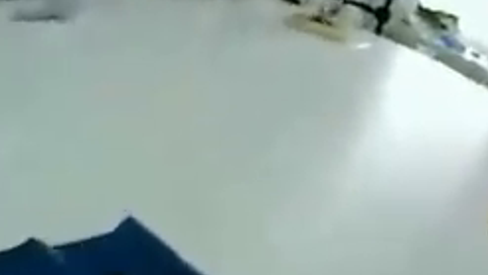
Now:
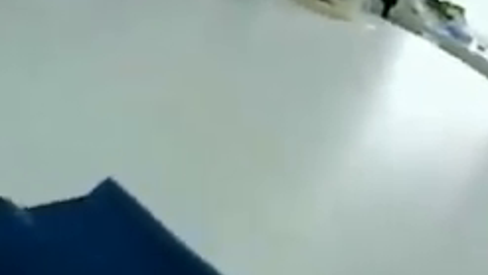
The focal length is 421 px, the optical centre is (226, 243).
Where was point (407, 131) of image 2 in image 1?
[402, 149]
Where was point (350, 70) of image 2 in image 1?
[345, 91]
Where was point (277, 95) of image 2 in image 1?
[276, 124]
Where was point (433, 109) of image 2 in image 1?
[427, 124]
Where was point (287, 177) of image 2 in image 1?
[288, 203]
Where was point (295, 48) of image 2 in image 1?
[291, 74]
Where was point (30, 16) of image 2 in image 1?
[37, 57]
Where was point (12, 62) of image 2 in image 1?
[25, 105]
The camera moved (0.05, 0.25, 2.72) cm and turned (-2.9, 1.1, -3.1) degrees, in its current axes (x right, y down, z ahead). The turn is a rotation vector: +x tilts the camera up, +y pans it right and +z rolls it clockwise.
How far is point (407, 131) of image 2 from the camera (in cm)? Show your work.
Match in image 1: (402, 149)
Lens distortion: too large to triangulate
Estimated depth: about 47.1 cm
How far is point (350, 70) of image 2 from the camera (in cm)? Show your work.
Match in image 1: (345, 91)
Lens distortion: too large to triangulate
Estimated depth: about 60.2 cm
